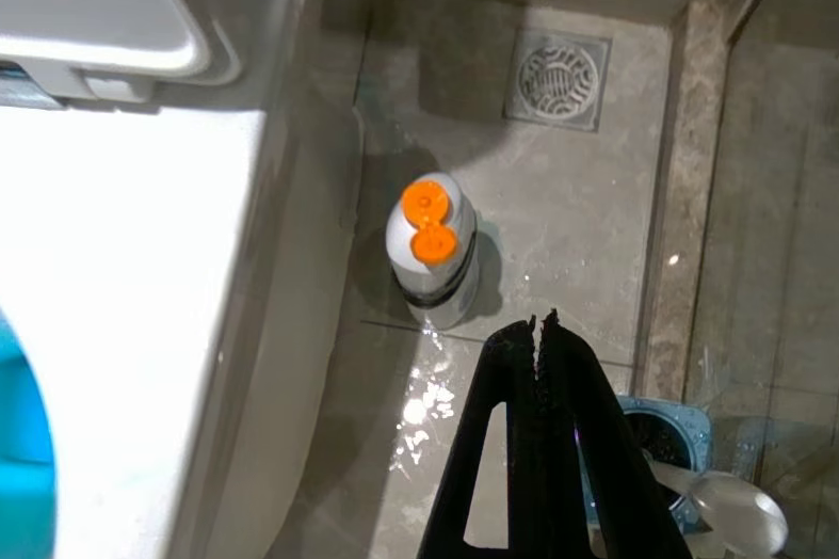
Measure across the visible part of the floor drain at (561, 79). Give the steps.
Actual size ≈ 10.1 cm
Endpoints: (511, 72), (602, 86)
Size in pixels = √((602 - 511)² + (86 - 72)²) = 92 px
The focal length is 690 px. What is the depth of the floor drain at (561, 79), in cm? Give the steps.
Depth = focal length × actual size / size in pixels = 690 × 10.1 / 92 = 75.8 cm
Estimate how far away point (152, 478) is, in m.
0.305
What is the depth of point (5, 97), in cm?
30.2
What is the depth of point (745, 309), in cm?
68.3
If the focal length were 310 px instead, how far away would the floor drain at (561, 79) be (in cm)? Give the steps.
Depth = focal length × actual size / size in pixels = 310 × 10.1 / 92 = 34.0 cm
